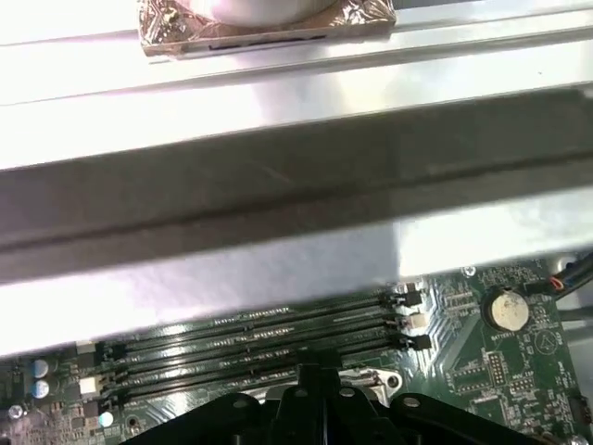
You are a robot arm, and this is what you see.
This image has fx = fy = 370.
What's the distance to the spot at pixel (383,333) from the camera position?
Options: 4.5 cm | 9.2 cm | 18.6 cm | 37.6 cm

18.6 cm

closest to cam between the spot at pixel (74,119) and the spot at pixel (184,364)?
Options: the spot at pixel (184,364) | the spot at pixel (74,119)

the spot at pixel (184,364)

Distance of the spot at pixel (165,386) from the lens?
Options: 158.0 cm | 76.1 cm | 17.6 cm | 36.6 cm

17.6 cm

